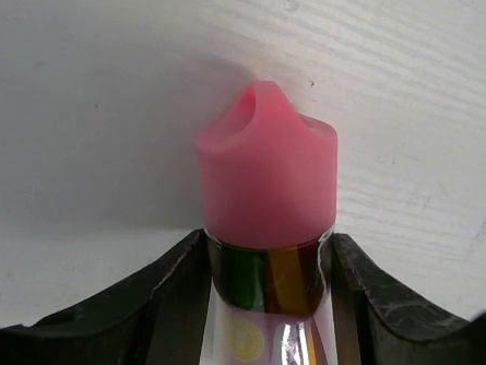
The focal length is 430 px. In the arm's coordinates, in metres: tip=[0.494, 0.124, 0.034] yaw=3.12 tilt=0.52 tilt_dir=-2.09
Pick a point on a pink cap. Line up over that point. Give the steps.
Pink cap: at (267, 156)
Where the gripper would land: (271, 242)
Gap right in the picture ≈ -0.005 m
Gap up in the picture ≈ 0.038 m
Picture right, in the arm's axes = (cos(yaw), sin(yaw)) = (cos(3.12), sin(3.12)) = (-1.000, 0.022)
Picture up, in the arm's axes = (-sin(yaw), cos(yaw)) = (-0.022, -1.000)
Move = gap right * picture right + gap up * picture up = -0.005 * (-1.000, 0.022) + 0.038 * (-0.022, -1.000) = (0.004, -0.038) m
New position = tip + move = (0.494, 0.124) + (0.004, -0.038) = (0.498, 0.086) m
Distance to move = sqrt(0.004^2 + (-0.038)^2) = 0.038 m
Lined up before the move (within 0.02 m)? 0.038 >= 0.02, so no
